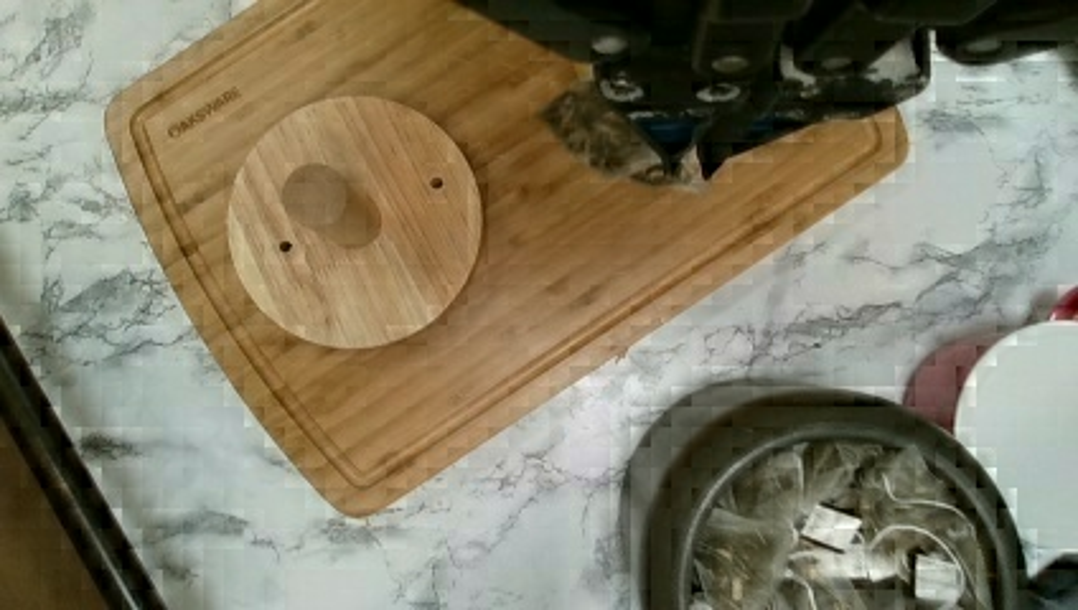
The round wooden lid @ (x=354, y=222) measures 141 mm across.
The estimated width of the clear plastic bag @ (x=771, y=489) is 28 mm.
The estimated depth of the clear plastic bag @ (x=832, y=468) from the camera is 325 mm.
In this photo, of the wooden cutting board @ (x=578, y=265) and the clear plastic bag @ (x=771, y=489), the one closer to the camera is the clear plastic bag.
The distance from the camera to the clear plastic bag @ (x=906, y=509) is 322 mm.
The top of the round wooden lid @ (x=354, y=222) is 108 mm above the counter.
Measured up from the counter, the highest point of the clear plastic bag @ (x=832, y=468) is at 148 mm.
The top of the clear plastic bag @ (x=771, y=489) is 148 mm above the counter.
